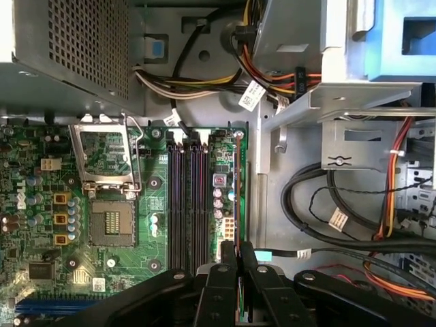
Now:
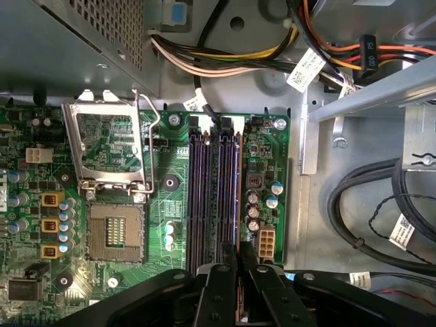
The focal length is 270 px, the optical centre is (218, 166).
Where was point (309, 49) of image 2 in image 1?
[253, 80]
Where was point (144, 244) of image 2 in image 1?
[135, 232]
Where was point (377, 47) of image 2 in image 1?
[306, 75]
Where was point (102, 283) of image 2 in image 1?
[103, 264]
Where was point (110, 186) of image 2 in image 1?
[107, 186]
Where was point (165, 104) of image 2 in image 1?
[149, 121]
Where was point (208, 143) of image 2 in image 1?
[182, 151]
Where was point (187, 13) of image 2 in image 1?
[165, 48]
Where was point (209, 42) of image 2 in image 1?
[182, 71]
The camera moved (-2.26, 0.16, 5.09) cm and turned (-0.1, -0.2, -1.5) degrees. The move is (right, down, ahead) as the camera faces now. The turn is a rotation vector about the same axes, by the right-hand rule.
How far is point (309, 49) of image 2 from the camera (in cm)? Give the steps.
Same point in image 1: (253, 80)
Lens distortion: small
Corrected for the turn = (253, 80) rotated by (0.1, 0.2, 1.5) degrees = (256, 80)
Disparity in x = 256 - 309 = -53 px
Pixels from centre = 256 - 218 = 38 px
Depth = (focal length × move right - pixels from centre × move ahead) / disparity = (270 × (-2.26) - 38 × 5.09) / (-53) = (-610.2 - 193.42) / (-53) = -803.62 / (-53) = 15.2 cm
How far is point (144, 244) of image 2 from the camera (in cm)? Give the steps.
Same point in image 1: (135, 232)
Lens distortion: small
Corrected for the turn = (135, 232) rotated by (0.1, 0.2, 1.5) degrees = (134, 229)
Disparity in y = 229 - 244 = -15 px
Pixels from centre = 229 - 166 = 63 px
Depth = (focal length × move down - pixels from centre × move ahead) / disparity = (270 × 0.16 - 63 × 5.09) / (-15) = (43.2 - 320.67) / (-15) = -277.47 / (-15) = 18.5 cm
